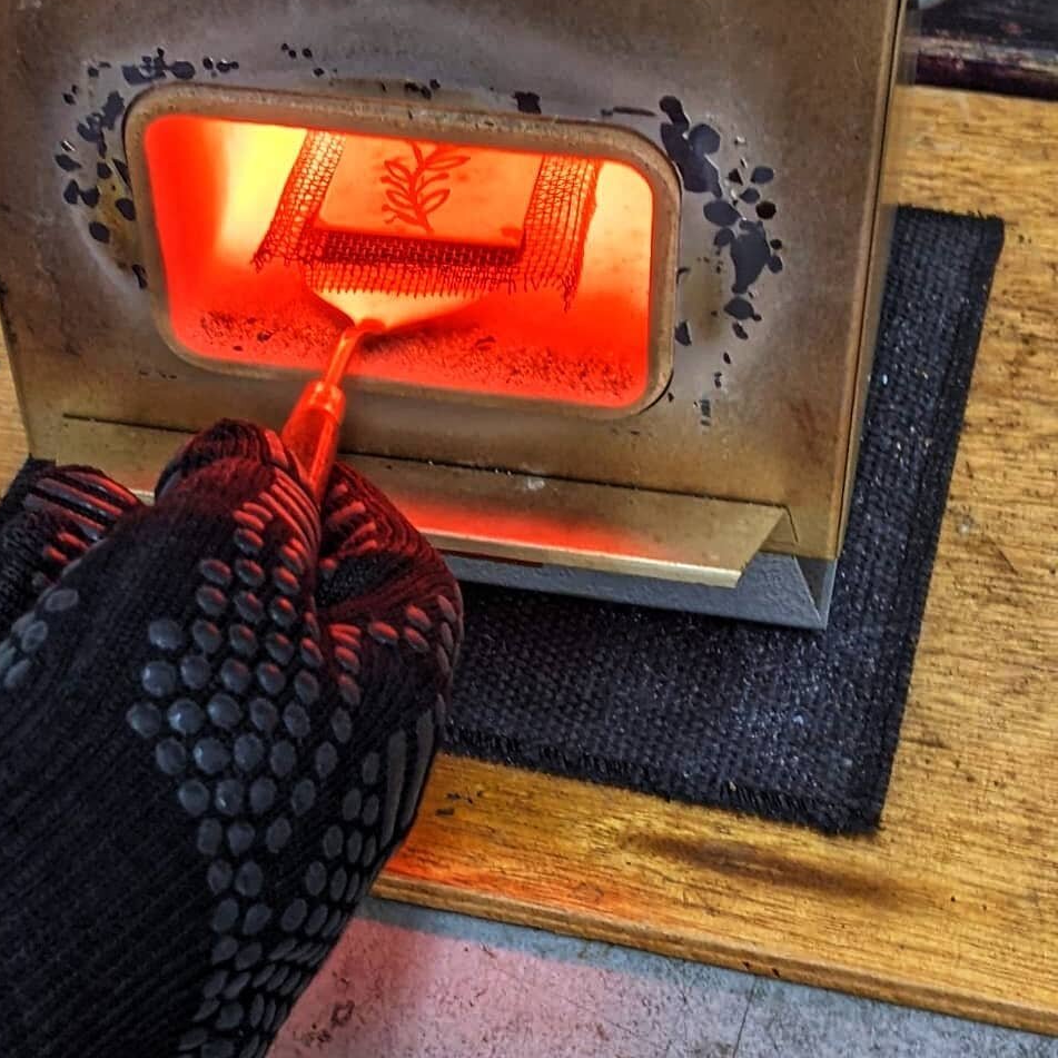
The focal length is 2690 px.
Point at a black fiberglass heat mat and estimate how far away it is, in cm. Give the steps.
Location: (763, 673)
Endpoints: (603, 780), (998, 225)
Size in pixels = √((998 − 603)² + (780 − 225)²) = 681 px
Physical size ≈ 24.6 cm
Depth = focal length × physical size / size in pixels = 2690 × 24.6 / 681 = 97.2 cm
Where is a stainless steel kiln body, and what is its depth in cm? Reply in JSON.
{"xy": [475, 56], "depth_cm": 84.1}
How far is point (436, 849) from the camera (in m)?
0.932
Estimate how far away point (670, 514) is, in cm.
94.1
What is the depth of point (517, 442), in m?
0.949
